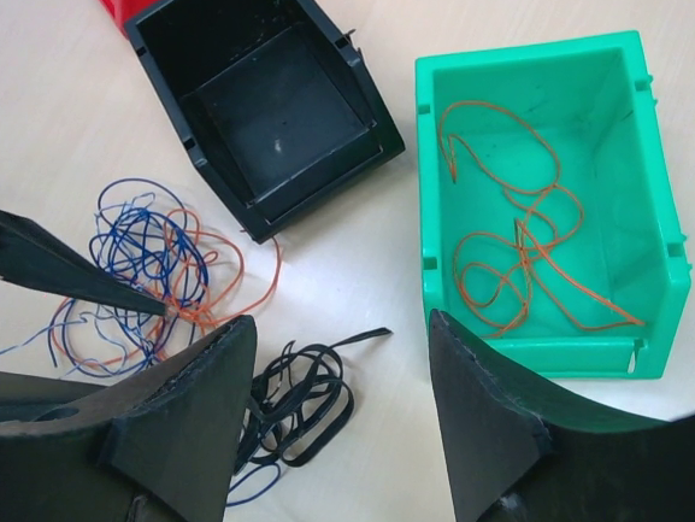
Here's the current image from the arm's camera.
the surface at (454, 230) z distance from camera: 31.5 cm.
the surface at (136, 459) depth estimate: 7.0 cm.
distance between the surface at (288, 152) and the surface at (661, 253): 25.4 cm.
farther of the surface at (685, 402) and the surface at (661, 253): The surface at (685, 402).
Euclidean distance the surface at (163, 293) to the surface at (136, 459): 30.4 cm.
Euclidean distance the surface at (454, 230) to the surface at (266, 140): 16.3 cm.
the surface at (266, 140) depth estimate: 37.2 cm.
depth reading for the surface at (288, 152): 36.4 cm.
